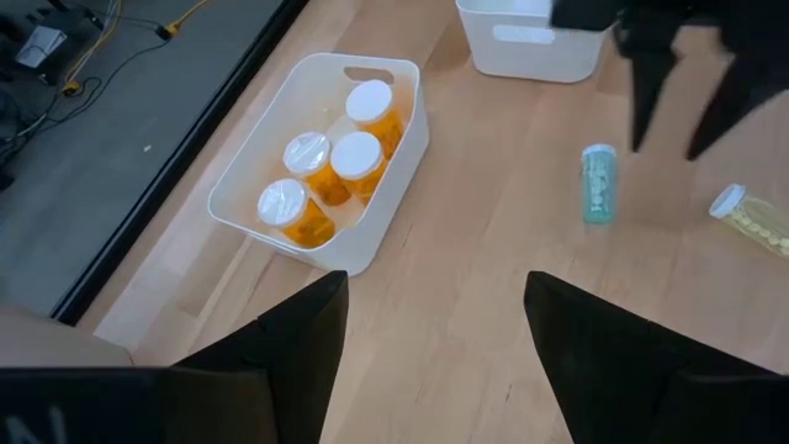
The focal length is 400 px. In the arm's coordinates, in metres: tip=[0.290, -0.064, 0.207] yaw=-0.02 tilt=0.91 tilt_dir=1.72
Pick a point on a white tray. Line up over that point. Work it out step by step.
White tray: pixel (308, 105)
Going straight down, the gripper lands at: (478, 404)
Error right in the picture ≈ -0.146 m
Error up in the picture ≈ 0.294 m
Picture right, in the arm's axes = (cos(yaw), sin(yaw)) = (cos(-0.02), sin(-0.02)) = (1.000, -0.020)
Picture up, in the arm's axes = (-sin(yaw), cos(yaw)) = (0.020, 1.000)
Move = error right × picture right + error up × picture up = -0.146 × (1.000, -0.020) + 0.294 × (0.020, 1.000) = (-0.140, 0.297) m
Target = tip + move = (0.290, -0.064) + (-0.140, 0.297) = (0.150, 0.233) m
Length of the move = √((-0.140)² + 0.297²) = 0.328 m
Lined up to begin with (within 0.02 m)? 0.328 ≥ 0.02, so no
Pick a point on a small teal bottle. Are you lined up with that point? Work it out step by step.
Small teal bottle: pixel (598, 158)
Going straight down, the gripper lands at: (478, 404)
Error right in the picture ≈ 0.121 m
Error up in the picture ≈ 0.180 m
Picture right, in the arm's axes = (cos(yaw), sin(yaw)) = (cos(-0.02), sin(-0.02)) = (1.000, -0.020)
Picture up, in the arm's axes = (-sin(yaw), cos(yaw)) = (0.020, 1.000)
Move = error right × picture right + error up × picture up = 0.121 × (1.000, -0.020) + 0.180 × (0.020, 1.000) = (0.125, 0.178) m
Target = tip + move = (0.290, -0.064) + (0.125, 0.178) = (0.415, 0.114) m
Length of the move = √(0.125² + 0.178²) = 0.218 m
Lined up (within 0.02 m)? 0.218 ≥ 0.02, so no
